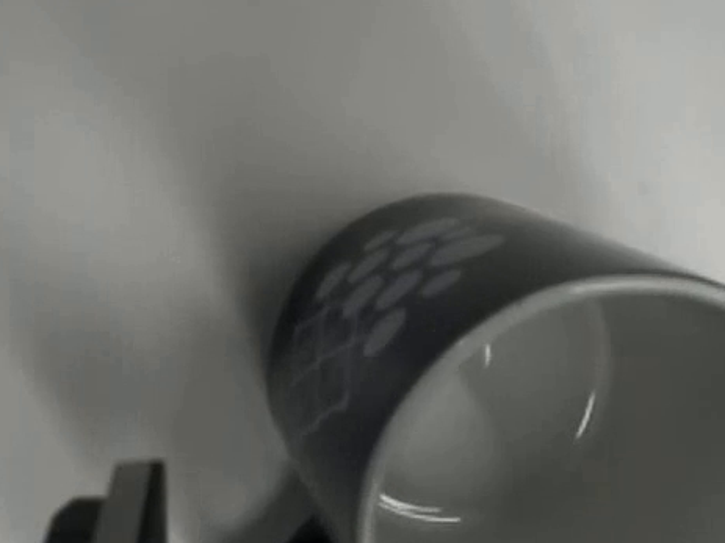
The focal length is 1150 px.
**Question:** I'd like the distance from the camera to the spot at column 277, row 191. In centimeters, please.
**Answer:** The camera is 26.9 cm from the spot at column 277, row 191.

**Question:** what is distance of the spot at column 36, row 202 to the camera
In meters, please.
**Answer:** 0.260 m.

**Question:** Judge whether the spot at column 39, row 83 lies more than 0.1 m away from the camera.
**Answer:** Yes

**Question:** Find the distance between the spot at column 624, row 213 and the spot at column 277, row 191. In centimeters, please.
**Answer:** Roughly 8.4 cm in a straight line.

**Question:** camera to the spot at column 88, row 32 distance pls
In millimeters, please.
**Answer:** 257 mm, roughly.

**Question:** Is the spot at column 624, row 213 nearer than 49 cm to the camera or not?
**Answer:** Yes

